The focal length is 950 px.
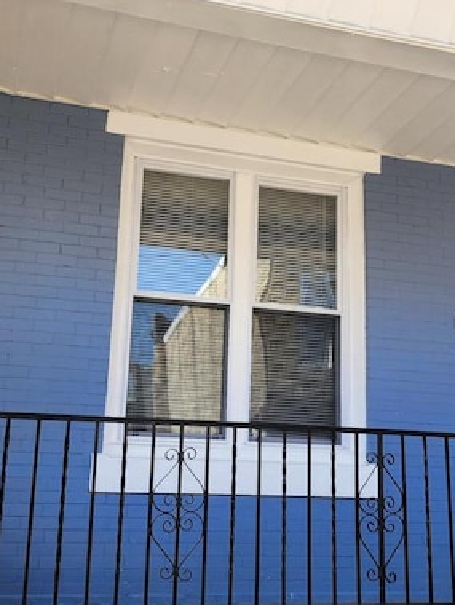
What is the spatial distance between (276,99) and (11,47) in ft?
4.05

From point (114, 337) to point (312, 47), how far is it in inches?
64.7

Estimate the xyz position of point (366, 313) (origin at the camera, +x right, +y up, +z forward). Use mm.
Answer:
(724, -57, 4920)

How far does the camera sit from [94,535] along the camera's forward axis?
4339mm

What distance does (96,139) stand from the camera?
15.6 feet

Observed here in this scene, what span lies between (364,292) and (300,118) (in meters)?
0.96

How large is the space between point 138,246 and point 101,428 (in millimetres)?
935

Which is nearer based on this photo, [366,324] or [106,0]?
[106,0]

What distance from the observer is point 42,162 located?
15.2 feet

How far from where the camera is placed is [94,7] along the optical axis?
382cm

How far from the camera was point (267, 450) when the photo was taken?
4.65 metres

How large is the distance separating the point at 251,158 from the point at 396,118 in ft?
2.58

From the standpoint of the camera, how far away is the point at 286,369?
191 inches

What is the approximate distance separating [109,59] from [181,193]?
0.88 meters

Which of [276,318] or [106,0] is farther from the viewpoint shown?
[276,318]

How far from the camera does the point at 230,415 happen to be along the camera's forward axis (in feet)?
15.4

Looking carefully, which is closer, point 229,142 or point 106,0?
point 106,0

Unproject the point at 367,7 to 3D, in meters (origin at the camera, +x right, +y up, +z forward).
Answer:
(0.57, 1.20, 3.81)

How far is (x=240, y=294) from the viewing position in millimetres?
4848

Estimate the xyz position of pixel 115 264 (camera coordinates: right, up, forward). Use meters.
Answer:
(-0.53, 0.19, 4.62)

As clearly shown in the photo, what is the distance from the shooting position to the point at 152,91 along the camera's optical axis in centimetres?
459
